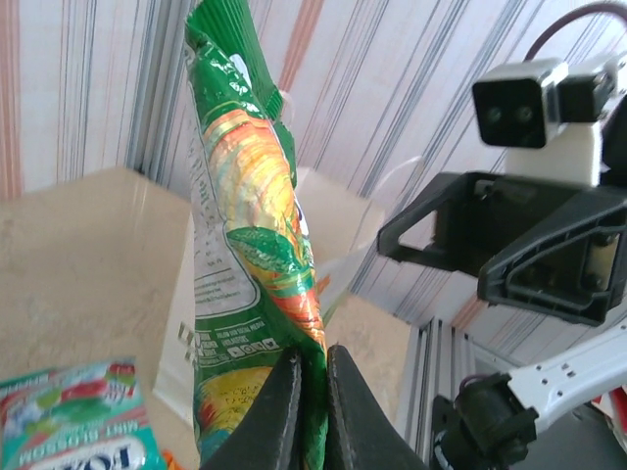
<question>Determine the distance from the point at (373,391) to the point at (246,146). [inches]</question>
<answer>22.4</answer>
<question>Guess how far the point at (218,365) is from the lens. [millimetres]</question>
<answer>102</answer>
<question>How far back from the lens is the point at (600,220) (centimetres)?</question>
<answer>18.1</answer>
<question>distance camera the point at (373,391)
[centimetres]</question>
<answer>58.0</answer>
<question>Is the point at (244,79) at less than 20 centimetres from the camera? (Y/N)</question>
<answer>Y.</answer>
